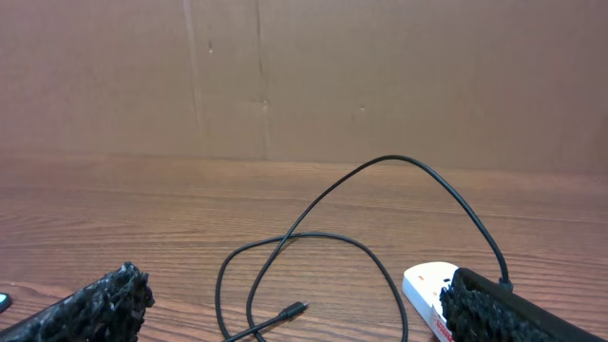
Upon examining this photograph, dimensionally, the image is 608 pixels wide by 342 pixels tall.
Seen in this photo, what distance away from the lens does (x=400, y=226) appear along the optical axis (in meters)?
0.431

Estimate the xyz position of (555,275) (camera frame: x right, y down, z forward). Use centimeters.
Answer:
(28.3, 11.8, 33.9)

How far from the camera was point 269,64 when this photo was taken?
57.8cm

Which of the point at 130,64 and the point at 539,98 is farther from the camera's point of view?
the point at 130,64

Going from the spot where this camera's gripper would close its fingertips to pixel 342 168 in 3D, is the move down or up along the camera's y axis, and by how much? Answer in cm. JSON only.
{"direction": "up", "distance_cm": 3.7}

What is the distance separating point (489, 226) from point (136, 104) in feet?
2.270

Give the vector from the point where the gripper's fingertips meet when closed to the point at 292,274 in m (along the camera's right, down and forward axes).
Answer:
(-0.010, 0.085, 0.259)

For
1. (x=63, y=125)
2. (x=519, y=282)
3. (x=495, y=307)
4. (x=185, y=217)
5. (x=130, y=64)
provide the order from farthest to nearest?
(x=63, y=125) > (x=130, y=64) > (x=185, y=217) > (x=519, y=282) > (x=495, y=307)

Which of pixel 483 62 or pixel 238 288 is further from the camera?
pixel 483 62

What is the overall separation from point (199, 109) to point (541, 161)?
2.196ft

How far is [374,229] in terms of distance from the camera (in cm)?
42.5

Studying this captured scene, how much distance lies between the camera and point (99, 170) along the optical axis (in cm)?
63.1

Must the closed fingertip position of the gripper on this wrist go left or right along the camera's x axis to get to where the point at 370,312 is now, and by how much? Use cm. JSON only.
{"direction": "right", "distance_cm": 6.9}

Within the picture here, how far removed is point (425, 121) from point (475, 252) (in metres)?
0.273

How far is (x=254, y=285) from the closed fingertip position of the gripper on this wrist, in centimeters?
26.3

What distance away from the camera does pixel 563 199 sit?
48.3 centimetres

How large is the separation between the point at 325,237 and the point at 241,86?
348 mm

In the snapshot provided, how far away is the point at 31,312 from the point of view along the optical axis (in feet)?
1.024

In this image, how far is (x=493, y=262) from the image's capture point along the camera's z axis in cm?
36.0

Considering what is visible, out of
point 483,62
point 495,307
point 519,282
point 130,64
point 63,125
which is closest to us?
point 495,307

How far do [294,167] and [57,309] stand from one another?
0.552 metres

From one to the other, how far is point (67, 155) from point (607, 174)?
1.115 m

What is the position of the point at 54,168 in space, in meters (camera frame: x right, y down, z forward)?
(-0.519, -0.002, 0.642)

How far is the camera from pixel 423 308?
0.288 m

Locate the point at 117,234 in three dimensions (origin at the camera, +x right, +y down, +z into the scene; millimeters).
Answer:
(-259, 91, 430)

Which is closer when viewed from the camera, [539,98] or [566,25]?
[566,25]

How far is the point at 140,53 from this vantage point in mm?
610
